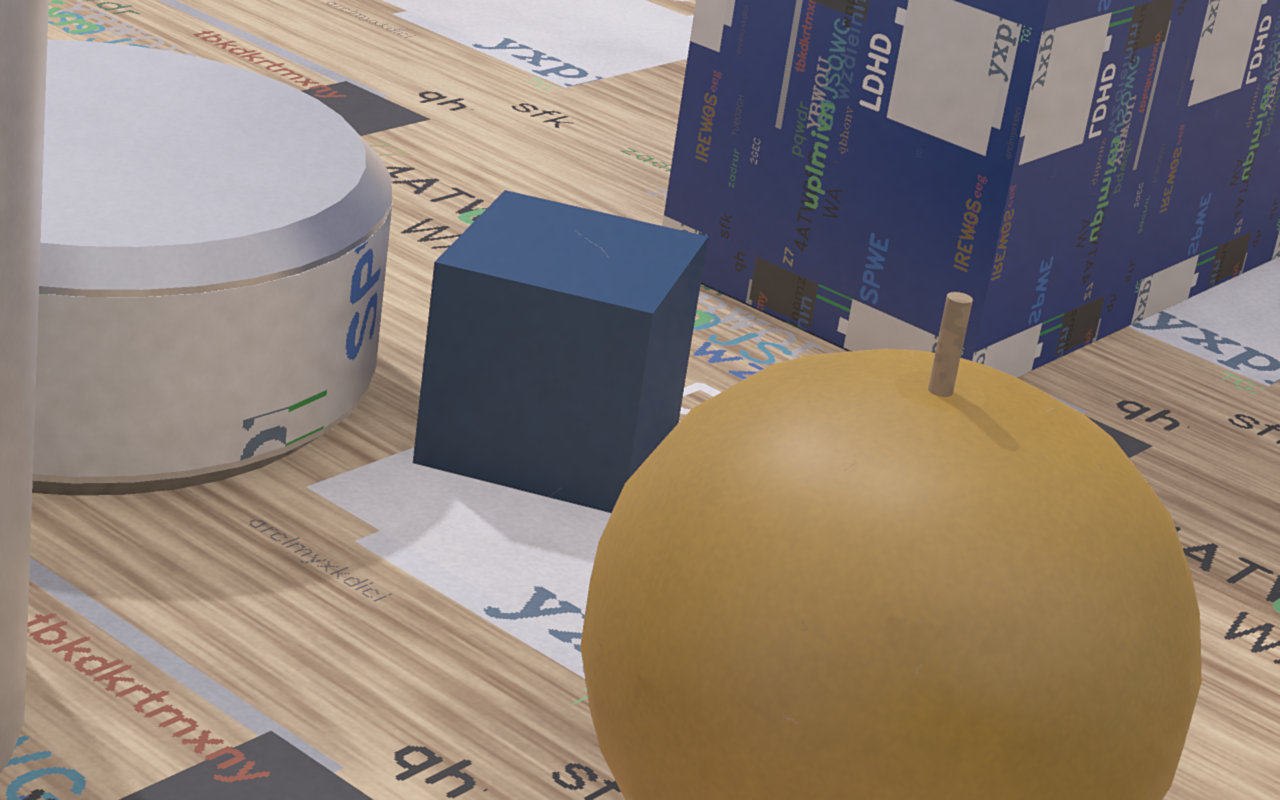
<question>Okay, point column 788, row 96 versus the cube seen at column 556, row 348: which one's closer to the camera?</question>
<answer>The cube seen at column 556, row 348</answer>
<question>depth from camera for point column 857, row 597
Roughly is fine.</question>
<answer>9 in</answer>
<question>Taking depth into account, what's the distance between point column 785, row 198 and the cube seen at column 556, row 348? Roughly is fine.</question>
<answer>3 in</answer>
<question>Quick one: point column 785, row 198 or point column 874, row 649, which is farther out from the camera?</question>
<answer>Point column 785, row 198</answer>
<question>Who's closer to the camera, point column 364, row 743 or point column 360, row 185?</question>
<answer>Point column 364, row 743</answer>
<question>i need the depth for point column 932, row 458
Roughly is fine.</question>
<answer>9 in</answer>
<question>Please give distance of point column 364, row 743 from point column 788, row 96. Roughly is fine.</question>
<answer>6 in</answer>
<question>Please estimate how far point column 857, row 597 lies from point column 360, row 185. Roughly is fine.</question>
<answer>5 in</answer>
